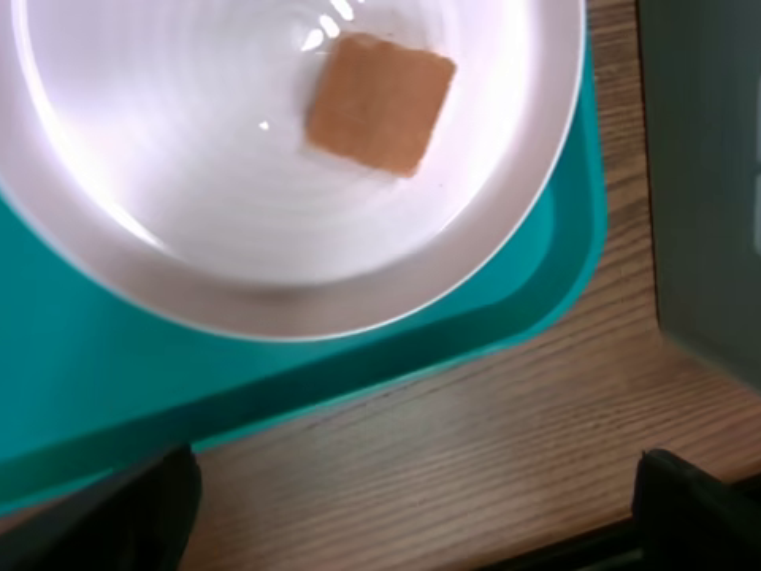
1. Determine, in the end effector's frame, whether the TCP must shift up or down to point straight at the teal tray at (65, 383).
Down
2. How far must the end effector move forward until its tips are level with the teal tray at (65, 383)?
8.9 centimeters
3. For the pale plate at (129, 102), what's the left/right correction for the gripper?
Left: 9.2 centimeters
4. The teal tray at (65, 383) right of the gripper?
No
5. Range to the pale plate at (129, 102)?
16.3 centimeters
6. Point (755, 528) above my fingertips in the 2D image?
No
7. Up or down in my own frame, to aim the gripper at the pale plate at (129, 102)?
Up
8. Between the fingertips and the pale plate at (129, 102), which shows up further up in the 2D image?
The pale plate at (129, 102)
